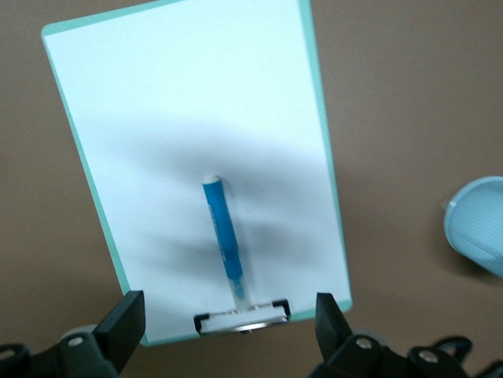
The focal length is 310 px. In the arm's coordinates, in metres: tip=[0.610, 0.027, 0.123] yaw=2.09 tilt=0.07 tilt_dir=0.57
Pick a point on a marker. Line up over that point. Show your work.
Marker: pixel (224, 237)
Where the gripper would land: (240, 229)
Gap right in the picture ≈ -0.015 m
Gap up in the picture ≈ -0.003 m
Picture right, in the arm's axes = (cos(yaw), sin(yaw)) = (cos(2.09), sin(2.09)) = (-0.496, 0.868)
Picture up, in the arm's axes = (-sin(yaw), cos(yaw)) = (-0.868, -0.496)
Move = gap right × picture right + gap up × picture up = -0.015 × (-0.496, 0.868) + (-0.003) × (-0.868, -0.496) = (0.010, -0.012) m
Target = tip + move = (0.610, 0.027) + (0.010, -0.012) = (0.620, 0.015) m
Length of the move = √(0.010² + (-0.012)²) = 0.016 m
Lined up already (within 0.02 m)? 0.016 < 0.02, so yes
